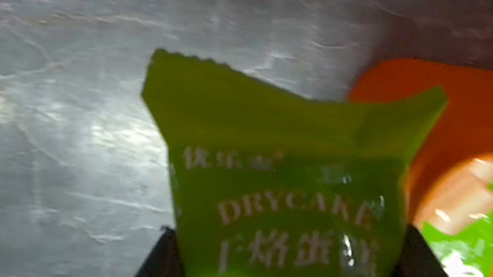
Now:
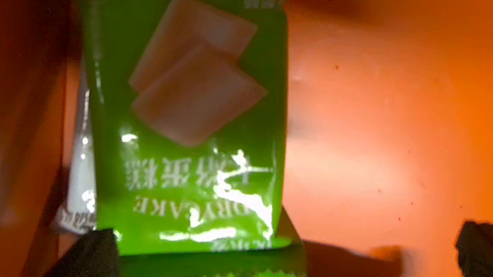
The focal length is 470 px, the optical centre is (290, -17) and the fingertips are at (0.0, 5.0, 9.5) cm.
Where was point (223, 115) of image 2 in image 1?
[476, 214]
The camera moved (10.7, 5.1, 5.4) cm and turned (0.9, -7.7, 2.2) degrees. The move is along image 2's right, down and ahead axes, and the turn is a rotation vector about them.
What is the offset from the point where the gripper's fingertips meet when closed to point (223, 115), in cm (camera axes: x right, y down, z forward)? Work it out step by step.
Same point in image 1: (476, 214)
Lens distortion: small
Without the rotation = (476, 214) rotated by (-0.9, 7.7, -2.2) degrees = (565, 230)
Disparity in x = 565 - 223 = 342 px
Pixels from centre = 565 - 290 = 275 px
Depth = (focal length * move right - pixels from centre * move ahead) / disparity = (470 * 10.7 - 275 * 5.4) / 342 = (5029 - 1485) / 342 = 3544 / 342 = 10.4 cm
Right of the camera ~ -1.5 cm
Down from the camera ~ 2.7 cm
From the fingertips = (right, down, depth) - fingertips = (-1.5, 2.7, 10.4) - (0.0, 5.0, 9.5) = (-1.5, -2.3, 0.9) cm
Between the fingers? no
